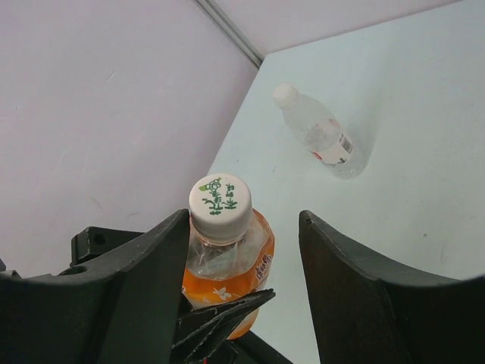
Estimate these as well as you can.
- Were the wrist camera rolled upside down about its lens axis, would the bottle near (x=314, y=125) show up to the left or right of the white cap near (x=220, y=199)?
- left
- If this image is rotated 90 degrees counterclockwise, would the bottle near (x=314, y=125) end up above or below the gripper?
- above
